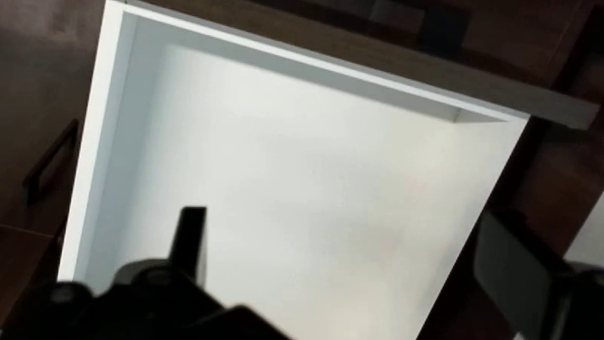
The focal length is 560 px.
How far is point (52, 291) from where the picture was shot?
0.10 meters

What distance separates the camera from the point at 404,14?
1009 millimetres

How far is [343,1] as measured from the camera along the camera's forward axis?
117.6 cm

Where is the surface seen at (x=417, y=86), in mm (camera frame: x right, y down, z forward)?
(83, -60, 419)

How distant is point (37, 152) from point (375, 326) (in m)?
0.50

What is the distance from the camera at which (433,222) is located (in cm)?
51.8

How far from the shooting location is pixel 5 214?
58.3cm

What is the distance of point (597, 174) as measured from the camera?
18.20 inches

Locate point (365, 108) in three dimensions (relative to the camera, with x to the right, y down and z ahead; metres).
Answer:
(0.055, -0.054, 0.501)

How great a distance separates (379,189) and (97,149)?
262mm

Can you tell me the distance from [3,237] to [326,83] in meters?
0.36

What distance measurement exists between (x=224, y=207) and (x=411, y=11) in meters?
0.60

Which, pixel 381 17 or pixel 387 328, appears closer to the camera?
pixel 387 328

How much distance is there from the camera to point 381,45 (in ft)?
1.25

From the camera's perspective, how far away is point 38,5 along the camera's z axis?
1.09 m

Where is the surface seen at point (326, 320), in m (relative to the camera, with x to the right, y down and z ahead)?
(0.025, 0.159, 0.591)

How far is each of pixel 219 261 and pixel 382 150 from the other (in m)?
0.19

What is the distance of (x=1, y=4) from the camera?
42.33 inches

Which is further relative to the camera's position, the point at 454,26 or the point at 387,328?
the point at 387,328

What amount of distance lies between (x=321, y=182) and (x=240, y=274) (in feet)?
0.42

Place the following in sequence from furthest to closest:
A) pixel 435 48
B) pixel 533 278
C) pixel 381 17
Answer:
1. pixel 381 17
2. pixel 435 48
3. pixel 533 278

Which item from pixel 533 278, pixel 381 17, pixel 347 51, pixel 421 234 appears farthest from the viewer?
pixel 381 17

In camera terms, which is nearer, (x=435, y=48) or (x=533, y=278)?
(x=533, y=278)
